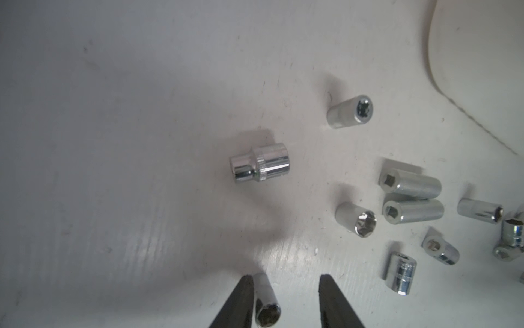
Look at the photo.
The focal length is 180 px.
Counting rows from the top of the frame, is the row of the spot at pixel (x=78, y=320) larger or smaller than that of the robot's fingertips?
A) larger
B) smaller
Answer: A
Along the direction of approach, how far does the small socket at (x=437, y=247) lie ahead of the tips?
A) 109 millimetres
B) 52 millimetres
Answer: B
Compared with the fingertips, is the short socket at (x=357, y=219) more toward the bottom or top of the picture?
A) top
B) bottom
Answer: A
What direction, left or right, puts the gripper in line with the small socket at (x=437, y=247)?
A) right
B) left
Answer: A
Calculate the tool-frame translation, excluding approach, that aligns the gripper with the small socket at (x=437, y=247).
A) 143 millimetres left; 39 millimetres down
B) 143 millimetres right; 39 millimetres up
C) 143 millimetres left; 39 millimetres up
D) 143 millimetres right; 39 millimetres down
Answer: D
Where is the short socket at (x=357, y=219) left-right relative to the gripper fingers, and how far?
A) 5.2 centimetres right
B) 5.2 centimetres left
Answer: A
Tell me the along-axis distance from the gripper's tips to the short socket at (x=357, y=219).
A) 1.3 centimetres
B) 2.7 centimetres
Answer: B
